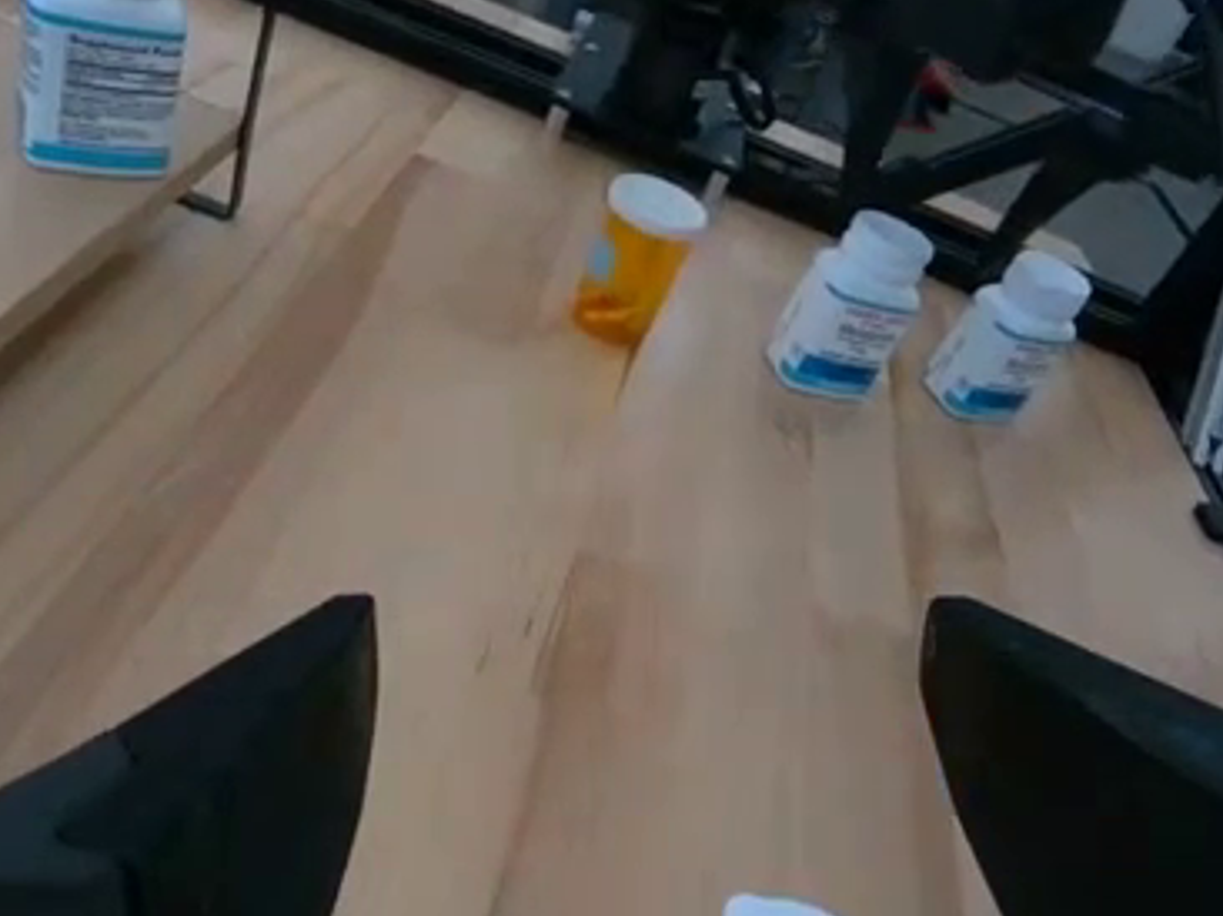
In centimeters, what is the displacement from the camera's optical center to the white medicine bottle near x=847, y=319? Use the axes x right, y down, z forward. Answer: 13.0, -6.8, 50.5
